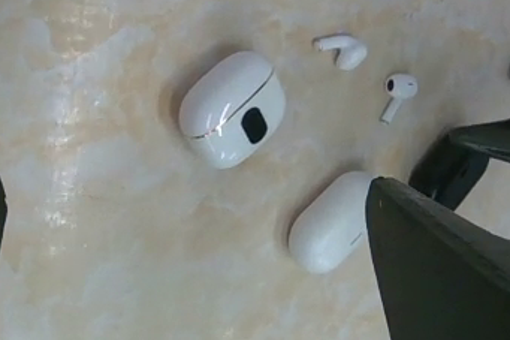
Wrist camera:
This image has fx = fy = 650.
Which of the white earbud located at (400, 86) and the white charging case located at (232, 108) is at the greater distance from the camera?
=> The white earbud.
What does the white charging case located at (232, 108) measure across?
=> 5.2 cm.
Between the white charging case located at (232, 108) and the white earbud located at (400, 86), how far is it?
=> 13.5 cm.
